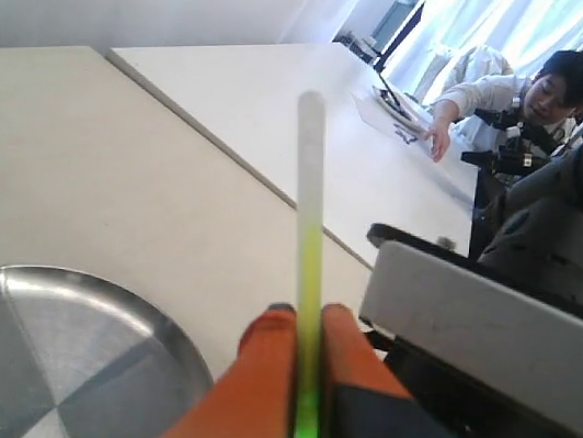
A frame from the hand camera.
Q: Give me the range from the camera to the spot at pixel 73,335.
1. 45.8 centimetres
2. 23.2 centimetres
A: 1.
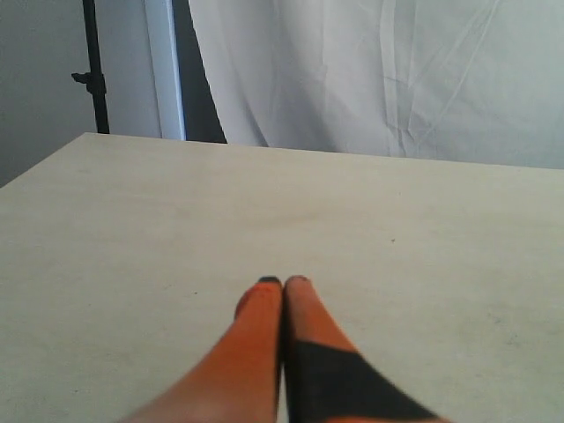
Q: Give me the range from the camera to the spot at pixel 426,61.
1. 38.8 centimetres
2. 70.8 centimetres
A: 2.
